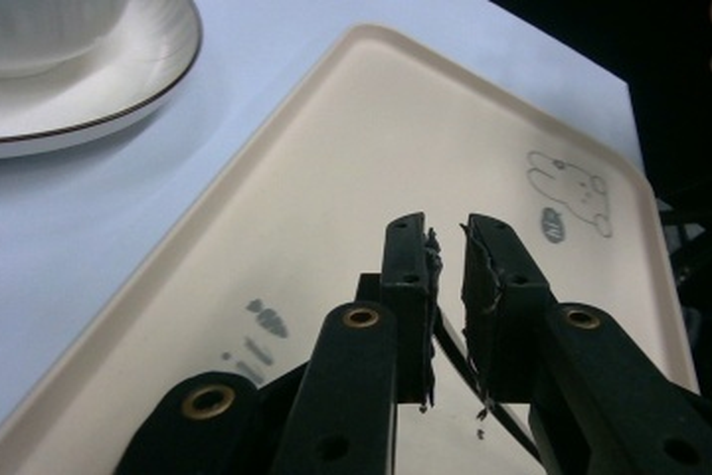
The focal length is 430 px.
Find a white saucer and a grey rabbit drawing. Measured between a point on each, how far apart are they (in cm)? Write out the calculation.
White saucer: pixel (105, 90), depth ≈ 19.8 cm
Grey rabbit drawing: pixel (568, 185), depth ≈ 31.9 cm
Difference in the image plane ≈ 26.3 cm
Depth difference = 31.9 - 19.8 = 12.1 cm
Straight-line distance = √(difference in the image plane² + depth difference²) = √(26.3² + 12.1²) = 28.9 cm
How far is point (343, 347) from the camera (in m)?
0.065
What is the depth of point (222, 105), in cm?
23.4
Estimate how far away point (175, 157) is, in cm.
20.3
